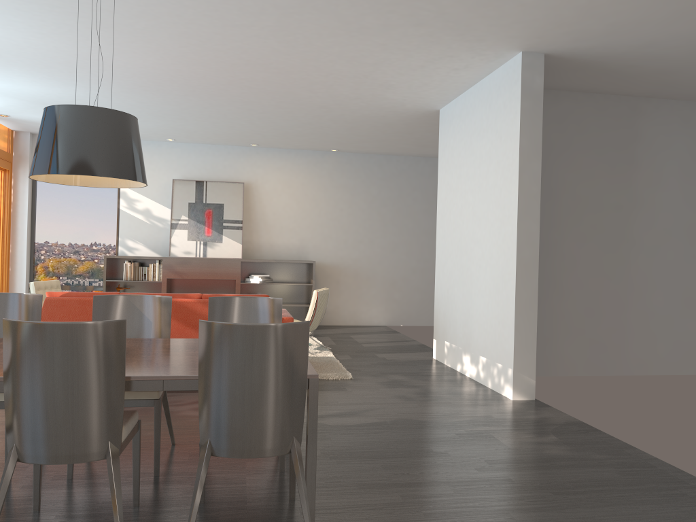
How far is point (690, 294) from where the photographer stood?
694 cm

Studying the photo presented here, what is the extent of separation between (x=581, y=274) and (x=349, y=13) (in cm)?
388

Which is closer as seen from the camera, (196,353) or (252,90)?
(196,353)

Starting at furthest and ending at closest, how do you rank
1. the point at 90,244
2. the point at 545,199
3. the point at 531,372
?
the point at 90,244
the point at 545,199
the point at 531,372

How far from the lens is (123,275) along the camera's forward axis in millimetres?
10134

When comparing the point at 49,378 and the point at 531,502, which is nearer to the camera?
the point at 49,378

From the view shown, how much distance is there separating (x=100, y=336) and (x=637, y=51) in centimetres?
509

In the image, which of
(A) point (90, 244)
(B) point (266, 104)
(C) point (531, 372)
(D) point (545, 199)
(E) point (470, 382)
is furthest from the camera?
(A) point (90, 244)

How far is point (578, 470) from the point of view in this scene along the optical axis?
3.65 m

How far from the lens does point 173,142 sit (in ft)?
34.2

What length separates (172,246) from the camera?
33.1 ft

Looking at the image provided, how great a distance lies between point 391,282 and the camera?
1112 cm

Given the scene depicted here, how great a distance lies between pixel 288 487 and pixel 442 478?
89cm

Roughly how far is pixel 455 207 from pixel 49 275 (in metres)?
7.07

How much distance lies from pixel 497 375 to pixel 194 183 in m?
6.59

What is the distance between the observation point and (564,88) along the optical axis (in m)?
6.54

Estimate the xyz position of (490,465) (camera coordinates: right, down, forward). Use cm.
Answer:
(87, 128, 367)

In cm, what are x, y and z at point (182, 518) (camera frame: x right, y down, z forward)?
(-78, 123, 283)

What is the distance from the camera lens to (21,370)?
7.75 feet

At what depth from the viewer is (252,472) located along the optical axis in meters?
3.45

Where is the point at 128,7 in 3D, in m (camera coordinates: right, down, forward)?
(-1.71, -1.94, 4.70)

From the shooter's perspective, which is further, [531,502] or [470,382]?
[470,382]

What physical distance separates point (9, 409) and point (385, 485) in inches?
75.1
